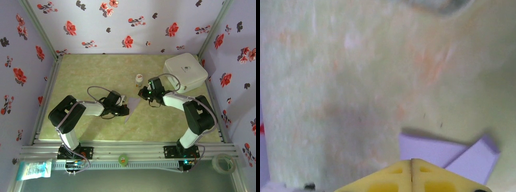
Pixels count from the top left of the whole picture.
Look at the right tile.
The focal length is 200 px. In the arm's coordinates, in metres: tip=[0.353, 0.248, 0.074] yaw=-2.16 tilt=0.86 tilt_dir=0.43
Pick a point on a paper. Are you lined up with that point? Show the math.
Paper: pixel (448, 152)
Where the gripper would land if lowered vertically: (473, 141)
Gap right in the picture ~ -0.020 m
Gap up in the picture ~ -0.012 m
Picture right, in the arm's axes = (cos(yaw), sin(yaw)) = (cos(-2.16), sin(-2.16)) = (-0.556, -0.831)
Picture up, in the arm's axes = (-sin(yaw), cos(yaw)) = (0.831, -0.556)
Move = gap right * picture right + gap up * picture up = -0.020 * (-0.556, -0.831) + (-0.012) * (0.831, -0.556) = (0.001, 0.023) m
Goal = tip + move = (0.353, 0.248) + (0.001, 0.023) = (0.354, 0.271) m
Distance to move = sqrt(0.001**2 + 0.023**2) = 0.023 m
Lined up (within 0.02 m)? 0.023 >= 0.02, so no
